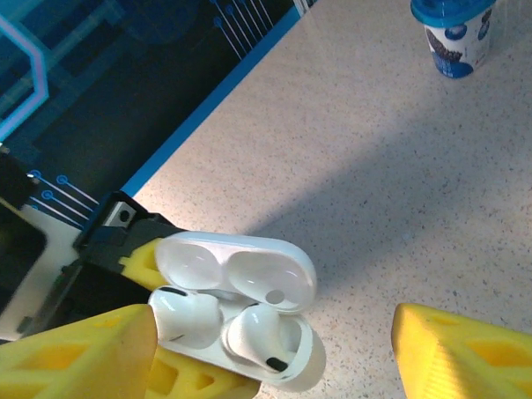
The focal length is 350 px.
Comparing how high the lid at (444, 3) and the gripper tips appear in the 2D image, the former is higher.
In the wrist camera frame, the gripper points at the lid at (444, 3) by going up.
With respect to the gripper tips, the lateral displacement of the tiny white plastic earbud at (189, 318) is 2.6 centimeters left.
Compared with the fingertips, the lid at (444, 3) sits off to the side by 19.4 centimeters right.
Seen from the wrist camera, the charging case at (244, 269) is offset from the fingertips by 0.9 centimeters left.
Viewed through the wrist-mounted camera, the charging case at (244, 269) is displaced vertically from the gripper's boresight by 0.3 centimeters up.
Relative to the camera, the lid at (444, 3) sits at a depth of 38.1 centimeters.
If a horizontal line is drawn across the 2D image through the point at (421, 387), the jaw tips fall above it.
